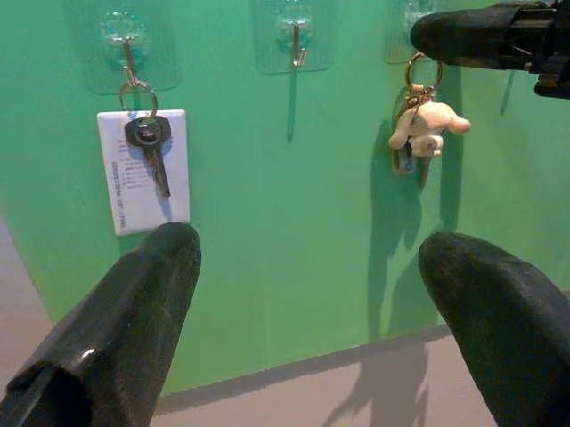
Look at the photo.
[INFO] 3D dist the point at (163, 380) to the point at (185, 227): 3.7 cm
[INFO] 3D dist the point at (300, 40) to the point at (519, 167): 24.1 cm
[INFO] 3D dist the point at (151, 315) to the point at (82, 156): 20.2 cm
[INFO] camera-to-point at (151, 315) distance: 6.8 cm
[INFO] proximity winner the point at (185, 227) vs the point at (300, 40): the point at (185, 227)
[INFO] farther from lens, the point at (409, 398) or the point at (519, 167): the point at (409, 398)
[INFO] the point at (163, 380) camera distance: 7.7 cm
